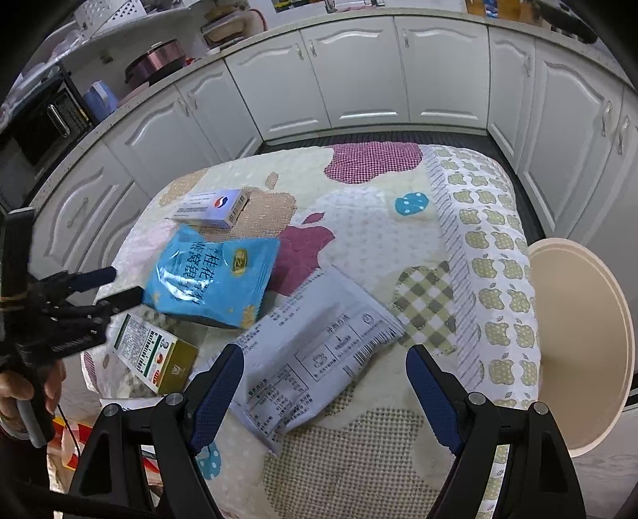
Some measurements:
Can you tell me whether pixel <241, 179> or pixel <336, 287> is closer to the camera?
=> Pixel <336, 287> is nearer.
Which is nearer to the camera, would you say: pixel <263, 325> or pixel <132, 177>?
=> That's pixel <263, 325>.
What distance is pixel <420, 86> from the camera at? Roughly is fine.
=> Its depth is about 874 mm.
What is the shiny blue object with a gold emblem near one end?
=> It is a sealed blue plastic packet.
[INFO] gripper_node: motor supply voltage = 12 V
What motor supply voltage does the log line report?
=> The log line reports a motor supply voltage of 12 V.
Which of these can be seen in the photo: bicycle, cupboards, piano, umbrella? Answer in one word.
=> Cupboards
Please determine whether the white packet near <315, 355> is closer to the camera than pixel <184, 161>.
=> yes
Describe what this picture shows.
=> Several packets and small boxes lie on a patterned cloth in a kitchen with curved white cabinets, with black gripper jaws in the foreground and a hand holding another black device at the left.
